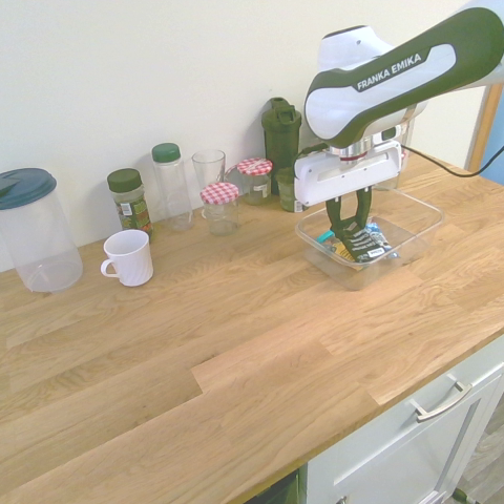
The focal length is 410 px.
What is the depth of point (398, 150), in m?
0.704
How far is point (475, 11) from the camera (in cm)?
36.2
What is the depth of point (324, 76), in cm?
50.8
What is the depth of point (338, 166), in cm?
68.4
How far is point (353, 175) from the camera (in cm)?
70.1
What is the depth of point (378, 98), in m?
0.456
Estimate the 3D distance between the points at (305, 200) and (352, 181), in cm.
9.2
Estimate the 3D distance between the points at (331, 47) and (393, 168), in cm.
24.3
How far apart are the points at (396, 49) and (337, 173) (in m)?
0.278
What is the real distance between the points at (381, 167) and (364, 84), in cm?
27.6
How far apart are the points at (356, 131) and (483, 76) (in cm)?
15.0
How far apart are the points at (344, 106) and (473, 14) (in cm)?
15.7
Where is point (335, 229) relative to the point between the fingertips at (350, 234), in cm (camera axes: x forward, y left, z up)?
-1.9, 3.2, 0.9
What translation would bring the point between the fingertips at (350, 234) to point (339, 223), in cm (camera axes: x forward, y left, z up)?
-3.6, 2.8, 1.9
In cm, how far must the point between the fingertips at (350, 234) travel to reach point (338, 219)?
5.7
